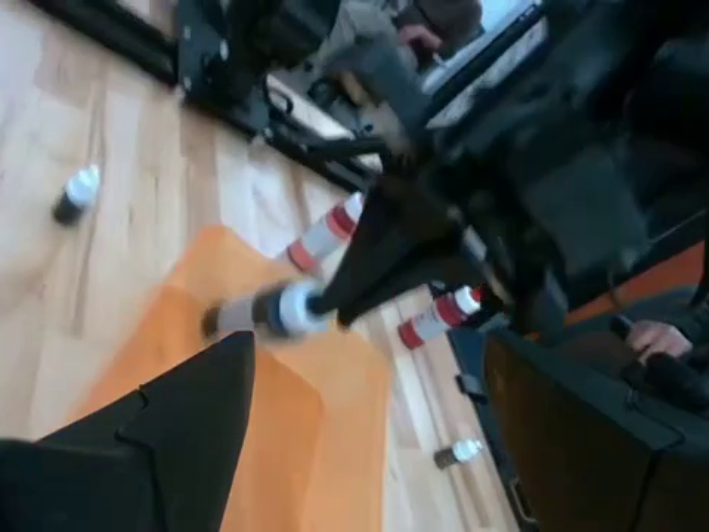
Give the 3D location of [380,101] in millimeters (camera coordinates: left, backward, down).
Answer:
(-10, -201, -69)

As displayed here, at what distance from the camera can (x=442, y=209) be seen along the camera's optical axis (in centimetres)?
22.8

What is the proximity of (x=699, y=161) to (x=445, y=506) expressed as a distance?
1.234 feet

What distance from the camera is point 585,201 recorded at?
7.66 inches

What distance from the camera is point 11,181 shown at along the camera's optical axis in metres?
0.31

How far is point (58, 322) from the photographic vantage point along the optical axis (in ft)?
0.91

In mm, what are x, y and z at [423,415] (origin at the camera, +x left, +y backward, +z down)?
(-74, -522, 163)

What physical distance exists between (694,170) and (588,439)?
19.6cm

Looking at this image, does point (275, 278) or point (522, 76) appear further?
point (275, 278)

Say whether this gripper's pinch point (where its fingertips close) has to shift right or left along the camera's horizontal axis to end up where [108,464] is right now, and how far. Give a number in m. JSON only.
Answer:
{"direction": "left", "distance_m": 0.031}

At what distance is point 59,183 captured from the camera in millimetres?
336

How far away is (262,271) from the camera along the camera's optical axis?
0.36 meters

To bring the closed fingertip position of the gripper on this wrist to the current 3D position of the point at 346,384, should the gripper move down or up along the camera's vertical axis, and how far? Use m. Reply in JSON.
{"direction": "down", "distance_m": 0.079}

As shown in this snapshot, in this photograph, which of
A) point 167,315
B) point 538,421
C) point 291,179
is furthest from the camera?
point 291,179

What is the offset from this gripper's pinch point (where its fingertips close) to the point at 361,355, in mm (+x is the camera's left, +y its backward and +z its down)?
(0, -272, 51)

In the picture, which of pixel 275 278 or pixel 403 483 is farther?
pixel 403 483

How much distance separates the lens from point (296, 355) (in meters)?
0.40

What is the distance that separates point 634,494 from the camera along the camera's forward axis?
0.205ft

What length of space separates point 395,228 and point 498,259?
0.06m

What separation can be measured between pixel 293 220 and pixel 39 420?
1.150 feet

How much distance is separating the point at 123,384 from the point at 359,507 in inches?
6.62

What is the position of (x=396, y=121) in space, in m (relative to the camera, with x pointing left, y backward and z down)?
(-0.018, -0.209, -0.062)

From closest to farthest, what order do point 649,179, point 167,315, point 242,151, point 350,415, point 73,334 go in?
1. point 649,179
2. point 73,334
3. point 167,315
4. point 350,415
5. point 242,151

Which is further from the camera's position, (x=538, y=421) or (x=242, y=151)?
(x=242, y=151)

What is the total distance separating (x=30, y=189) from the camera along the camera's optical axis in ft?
1.04

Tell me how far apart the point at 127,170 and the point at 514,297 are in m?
0.32

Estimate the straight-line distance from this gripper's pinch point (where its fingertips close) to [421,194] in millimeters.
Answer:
130
